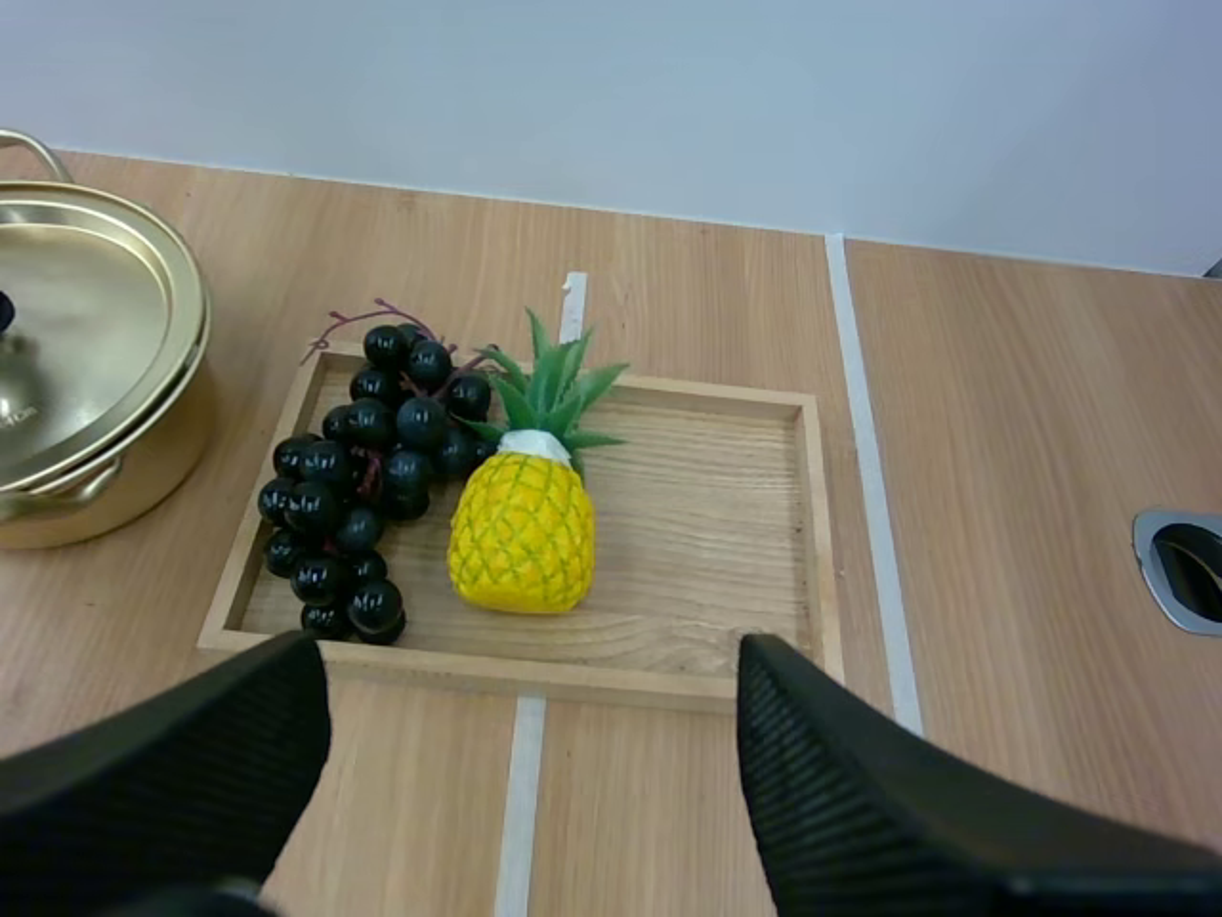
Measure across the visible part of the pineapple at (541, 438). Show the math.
True span ≈ 11.3 cm
Edge pixels: (511, 610), (559, 345)
Span in pixels = √((559 - 511)² + (610 - 345)²) = 269 px
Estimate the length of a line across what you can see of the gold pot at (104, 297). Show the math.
True span ≈ 15.5 cm
Edge pixels: (105, 193), (105, 530)
Span in pixels = 530 - 193 = 337 px
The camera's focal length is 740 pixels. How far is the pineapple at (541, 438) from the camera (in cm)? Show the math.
Distance from the camera = focal length × true span / span in pixels = 740 × 11.3 / 269 = 31.1 cm
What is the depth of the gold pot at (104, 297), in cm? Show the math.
Distance from the camera = focal length × true span / span in pixels = 740 × 15.5 / 337 = 34.0 cm
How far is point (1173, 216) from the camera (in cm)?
45.8
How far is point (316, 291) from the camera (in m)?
0.419
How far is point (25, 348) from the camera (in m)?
0.291
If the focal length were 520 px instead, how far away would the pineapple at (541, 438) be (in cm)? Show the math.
Distance from the camera = focal length × true span / span in pixels = 520 × 11.3 / 269 = 21.8 cm
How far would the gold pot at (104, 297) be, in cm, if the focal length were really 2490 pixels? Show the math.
Distance from the camera = focal length × true span / span in pixels = 2490 × 15.5 / 337 = 114.5 cm
